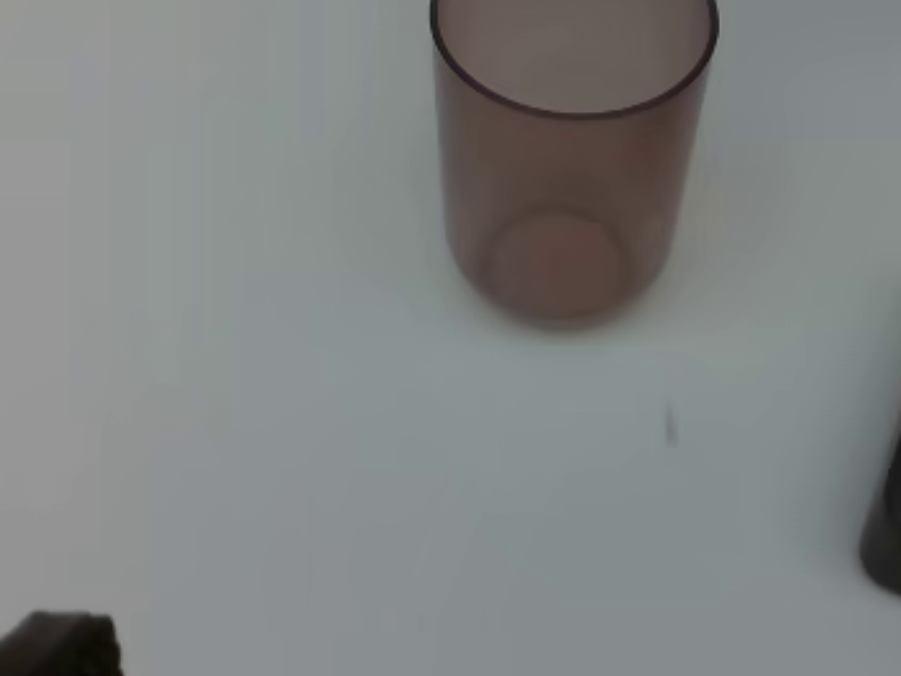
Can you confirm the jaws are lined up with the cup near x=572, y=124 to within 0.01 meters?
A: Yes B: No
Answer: B
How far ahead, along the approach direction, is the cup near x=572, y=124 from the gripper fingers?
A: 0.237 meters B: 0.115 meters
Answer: A
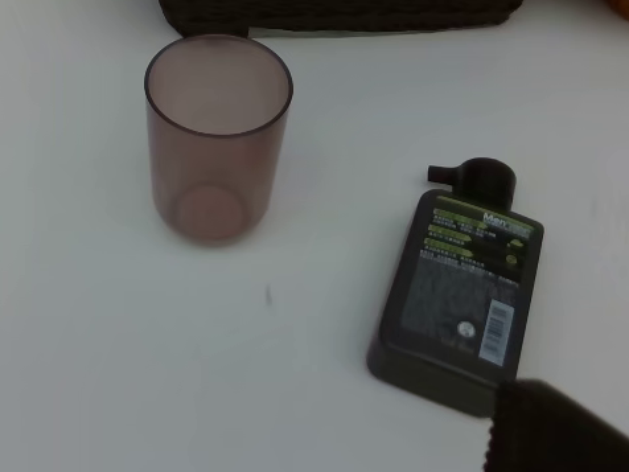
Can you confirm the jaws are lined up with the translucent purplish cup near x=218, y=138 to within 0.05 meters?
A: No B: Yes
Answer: B
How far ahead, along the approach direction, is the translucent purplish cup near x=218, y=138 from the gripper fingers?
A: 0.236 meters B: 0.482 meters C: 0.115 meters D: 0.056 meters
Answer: A
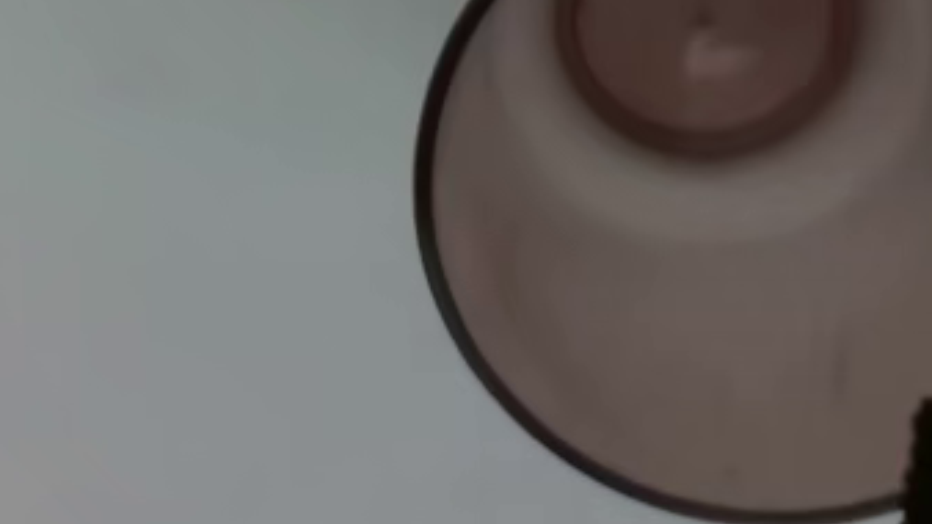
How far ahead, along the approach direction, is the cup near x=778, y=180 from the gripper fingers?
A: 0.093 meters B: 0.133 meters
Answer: B
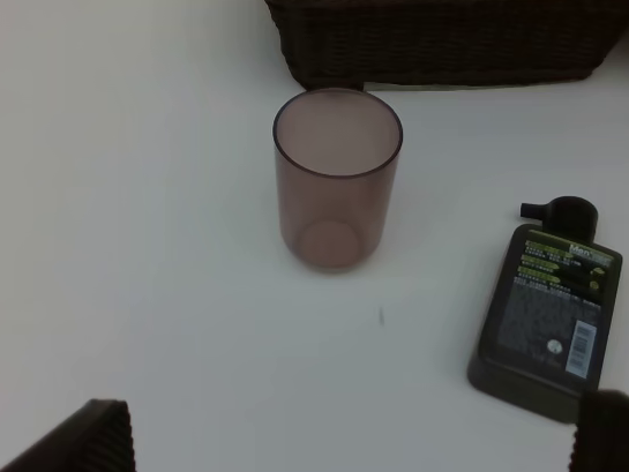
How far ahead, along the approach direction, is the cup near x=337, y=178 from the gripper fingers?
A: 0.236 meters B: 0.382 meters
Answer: A
